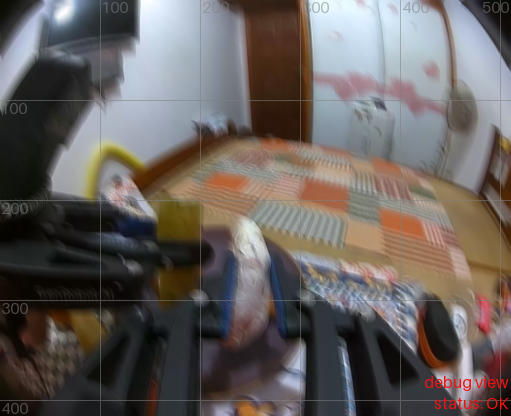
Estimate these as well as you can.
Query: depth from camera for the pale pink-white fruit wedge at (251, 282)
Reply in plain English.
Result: The distance between the lens and the pale pink-white fruit wedge at (251, 282) is 0.11 metres.
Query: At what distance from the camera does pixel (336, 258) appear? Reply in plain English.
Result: The z-distance from the camera to pixel (336, 258) is 0.45 metres.
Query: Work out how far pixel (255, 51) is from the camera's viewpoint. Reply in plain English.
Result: From the look of it, pixel (255, 51) is 2.00 metres from the camera.
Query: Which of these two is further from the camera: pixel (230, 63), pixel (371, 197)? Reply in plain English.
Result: In terms of distance to the camera, between pixel (230, 63) and pixel (371, 197) the larger belongs to pixel (230, 63).
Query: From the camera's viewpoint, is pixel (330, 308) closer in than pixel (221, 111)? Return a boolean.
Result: True
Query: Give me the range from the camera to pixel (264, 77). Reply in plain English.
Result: Looking through the camera, pixel (264, 77) is about 2.18 metres away.
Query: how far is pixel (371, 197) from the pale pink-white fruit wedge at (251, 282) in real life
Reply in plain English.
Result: Going straight from the pale pink-white fruit wedge at (251, 282) to pixel (371, 197) covers 0.73 metres.
